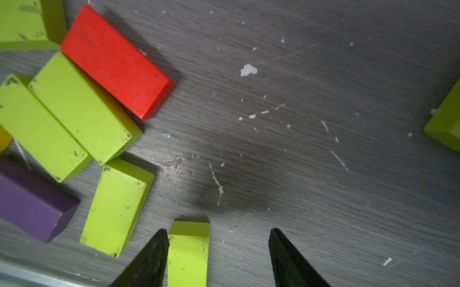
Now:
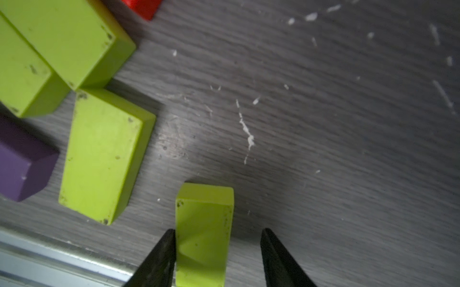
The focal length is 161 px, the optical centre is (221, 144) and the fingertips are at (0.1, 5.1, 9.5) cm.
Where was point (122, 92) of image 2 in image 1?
[131, 160]
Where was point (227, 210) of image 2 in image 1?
[205, 240]
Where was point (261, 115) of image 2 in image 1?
[227, 173]
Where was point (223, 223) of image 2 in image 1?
[202, 251]
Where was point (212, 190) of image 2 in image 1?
[195, 225]
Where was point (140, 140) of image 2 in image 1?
[143, 195]
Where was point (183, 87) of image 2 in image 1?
[174, 156]
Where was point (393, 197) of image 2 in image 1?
[322, 225]
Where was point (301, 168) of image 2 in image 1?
[257, 207]
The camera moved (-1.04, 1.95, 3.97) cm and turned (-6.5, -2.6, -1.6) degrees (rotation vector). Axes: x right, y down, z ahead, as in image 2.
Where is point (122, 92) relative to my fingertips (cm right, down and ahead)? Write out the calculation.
Match in image 1: (131, 160)
Lens distortion: small, but non-square pixels can throw off triangulation
Estimated depth ≈ 8.0 cm
Right of the camera ≈ -4.9 cm
Down from the camera ≈ -2.4 cm
Offset = (right, down, depth) − fingertips = (-4.9, -2.4, 8.0) − (0.1, 5.1, 9.5) = (-5.0, -7.5, -1.5) cm
Is that point where the fingertips would close? no
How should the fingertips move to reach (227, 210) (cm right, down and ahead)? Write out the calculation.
Match in image 1: (205, 240)
Lens distortion: small
Corrected for the turn = (205, 240) rotated by (6.5, 2.6, 1.6) degrees = (211, 216)
Parallax in x = 211 − 227 = -16 px
Pixels from centre = 211 − 221 = -10 px
Depth = (focal length × move right − pixels from centre × move ahead) ÷ parallax = (161 × (-1.04) − (-10) × 3.97) ÷ (-16) = (-167.44 − (-39.7)) ÷ (-16) = -127.74 ÷ (-16) = 8.0 cm
Right of the camera ≈ 0.3 cm
Down from the camera ≈ 3.0 cm
Offset = (right, down, depth) − fingertips = (0.3, 3.0, 8.0) − (0.1, 5.1, 9.5) = (0.2, -2.1, -1.5) cm
Is that point where the fingertips would close? no
